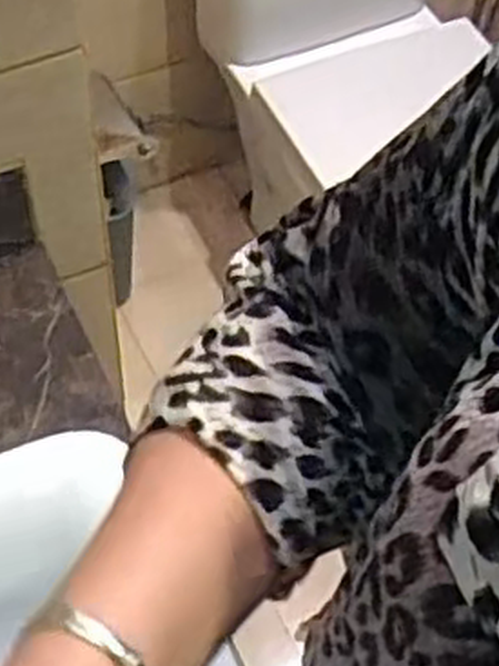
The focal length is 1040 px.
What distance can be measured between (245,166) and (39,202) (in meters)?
1.015

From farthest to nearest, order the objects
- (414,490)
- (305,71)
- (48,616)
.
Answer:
(305,71)
(48,616)
(414,490)

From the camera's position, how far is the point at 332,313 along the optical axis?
15.79 inches

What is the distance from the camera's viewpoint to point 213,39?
1.769 m

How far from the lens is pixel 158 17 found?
1.670m

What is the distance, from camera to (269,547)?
381 mm

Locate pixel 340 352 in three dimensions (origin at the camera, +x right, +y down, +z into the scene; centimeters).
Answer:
(3.4, 0.7, 40.3)

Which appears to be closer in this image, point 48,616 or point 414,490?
point 414,490

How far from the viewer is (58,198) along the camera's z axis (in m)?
1.018

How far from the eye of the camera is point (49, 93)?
2.980 feet

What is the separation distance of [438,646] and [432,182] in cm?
14.5

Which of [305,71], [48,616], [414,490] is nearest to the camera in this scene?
[414,490]

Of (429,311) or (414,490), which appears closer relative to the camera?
(414,490)

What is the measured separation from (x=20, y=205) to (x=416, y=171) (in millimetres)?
684

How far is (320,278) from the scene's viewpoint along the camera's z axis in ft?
1.311

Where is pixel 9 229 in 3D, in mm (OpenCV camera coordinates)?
(-232, -101, 984)

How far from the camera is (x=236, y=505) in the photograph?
0.373 metres

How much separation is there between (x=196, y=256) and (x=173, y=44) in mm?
411

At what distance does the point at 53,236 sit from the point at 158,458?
2.311 ft

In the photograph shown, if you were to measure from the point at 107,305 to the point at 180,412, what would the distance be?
0.786m

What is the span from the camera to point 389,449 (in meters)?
0.409

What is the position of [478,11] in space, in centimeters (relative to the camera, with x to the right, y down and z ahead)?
(40.1, -57.0, 186.7)
